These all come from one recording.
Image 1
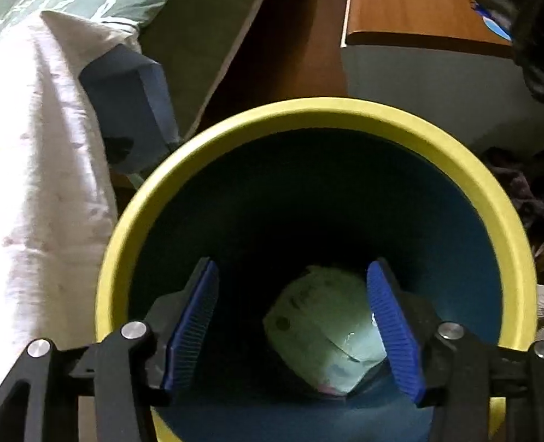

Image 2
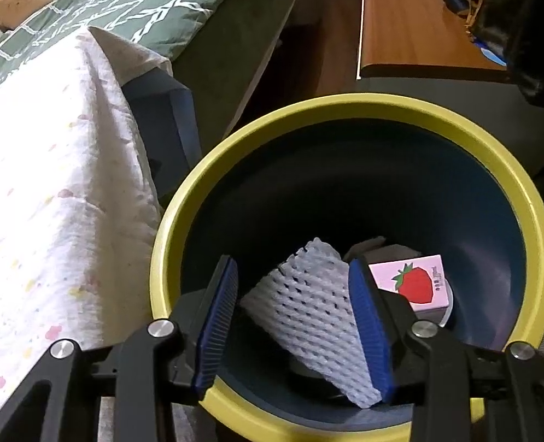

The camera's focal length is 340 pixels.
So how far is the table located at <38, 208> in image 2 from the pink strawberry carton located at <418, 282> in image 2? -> 291 millimetres
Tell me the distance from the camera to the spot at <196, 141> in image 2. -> 568 millimetres
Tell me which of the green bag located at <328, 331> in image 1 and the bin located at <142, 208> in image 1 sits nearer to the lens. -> the bin
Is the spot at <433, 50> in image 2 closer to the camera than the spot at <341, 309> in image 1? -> no
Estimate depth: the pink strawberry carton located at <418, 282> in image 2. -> 264 millimetres
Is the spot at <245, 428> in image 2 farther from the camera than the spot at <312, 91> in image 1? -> no
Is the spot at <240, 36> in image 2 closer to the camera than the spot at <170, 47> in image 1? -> no
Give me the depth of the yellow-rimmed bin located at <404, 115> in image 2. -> 218 millimetres
